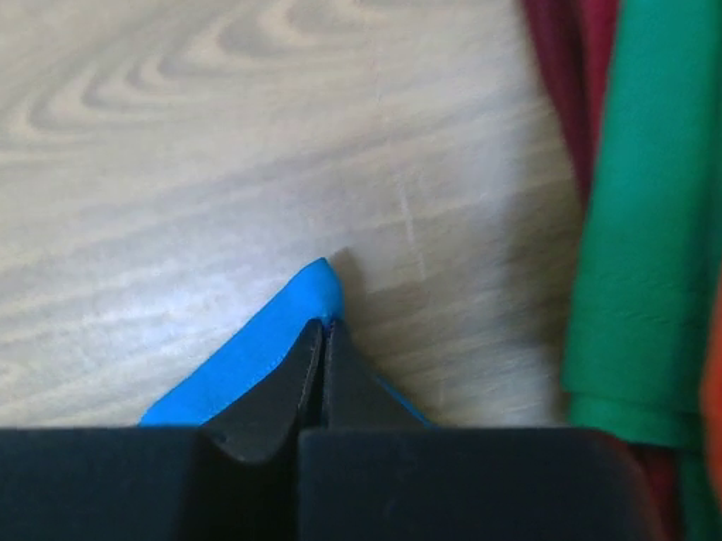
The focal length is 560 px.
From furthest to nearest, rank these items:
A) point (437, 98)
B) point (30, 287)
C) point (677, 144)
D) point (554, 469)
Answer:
point (30, 287) > point (437, 98) > point (677, 144) > point (554, 469)

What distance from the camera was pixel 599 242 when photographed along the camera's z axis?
0.319 ft

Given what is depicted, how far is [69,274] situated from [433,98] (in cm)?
12.4

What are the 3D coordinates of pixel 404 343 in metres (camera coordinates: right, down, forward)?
(0.013, 0.021, 0.161)

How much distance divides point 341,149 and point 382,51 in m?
0.029

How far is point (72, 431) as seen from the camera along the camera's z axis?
3.4 cm

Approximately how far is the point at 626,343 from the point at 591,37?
0.062 metres

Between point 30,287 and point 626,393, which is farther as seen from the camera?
point 30,287

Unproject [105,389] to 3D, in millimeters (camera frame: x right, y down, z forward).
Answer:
(-82, 38, 175)

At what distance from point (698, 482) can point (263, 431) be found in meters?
0.072

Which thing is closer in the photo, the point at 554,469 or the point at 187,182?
the point at 554,469

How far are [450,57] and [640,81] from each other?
0.221 ft

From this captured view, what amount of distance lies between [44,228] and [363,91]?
11.0cm

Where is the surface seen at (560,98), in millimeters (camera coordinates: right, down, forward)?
(50, -44, 140)

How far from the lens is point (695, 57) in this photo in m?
0.091

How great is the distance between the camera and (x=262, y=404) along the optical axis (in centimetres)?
9.1

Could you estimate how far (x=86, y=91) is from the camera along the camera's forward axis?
0.167 metres

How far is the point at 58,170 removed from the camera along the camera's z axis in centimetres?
17.0

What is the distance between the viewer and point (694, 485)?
0.305 feet

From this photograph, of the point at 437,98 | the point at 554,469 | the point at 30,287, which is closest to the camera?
the point at 554,469

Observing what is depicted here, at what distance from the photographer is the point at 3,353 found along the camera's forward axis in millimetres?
179

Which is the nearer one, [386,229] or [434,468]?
[434,468]

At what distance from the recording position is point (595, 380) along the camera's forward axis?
95 mm
